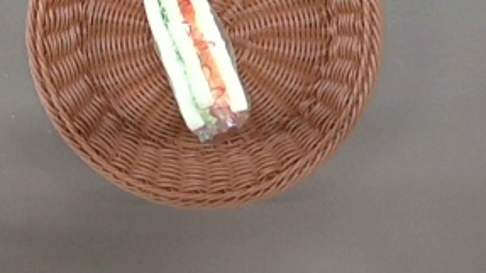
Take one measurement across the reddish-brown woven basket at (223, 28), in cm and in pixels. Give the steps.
Actual size ≈ 29.1 cm
Edge pixels: (27, 28), (380, 28)
Size in pixels = 380 - 27 = 353 px
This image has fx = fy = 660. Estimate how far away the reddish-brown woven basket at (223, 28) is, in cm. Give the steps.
Distance = focal length * actual size / size in pixels = 660 * 29.1 / 353 = 54.4 cm
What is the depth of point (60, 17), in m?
0.561
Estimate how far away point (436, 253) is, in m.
0.647
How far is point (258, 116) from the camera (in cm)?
60.3
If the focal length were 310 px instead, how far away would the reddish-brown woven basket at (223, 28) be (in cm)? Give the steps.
Distance = focal length * actual size / size in pixels = 310 * 29.1 / 353 = 25.6 cm
